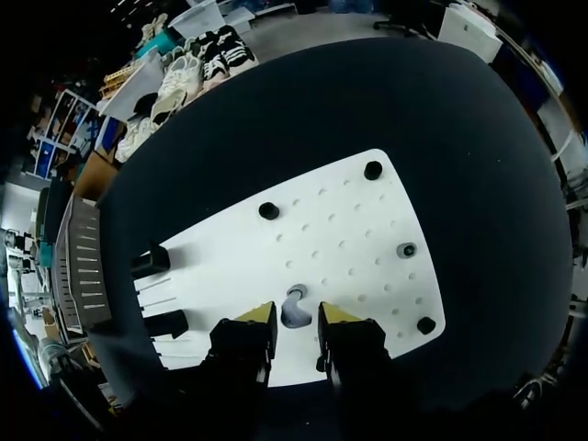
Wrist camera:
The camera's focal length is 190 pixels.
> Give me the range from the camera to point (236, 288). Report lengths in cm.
14.2 cm
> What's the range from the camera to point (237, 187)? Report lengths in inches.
6.3 in
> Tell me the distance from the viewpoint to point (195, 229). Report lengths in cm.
15.7 cm
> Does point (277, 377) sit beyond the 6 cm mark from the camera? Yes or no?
yes
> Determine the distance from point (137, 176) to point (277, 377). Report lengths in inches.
12.0 in
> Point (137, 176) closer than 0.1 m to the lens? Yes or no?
no
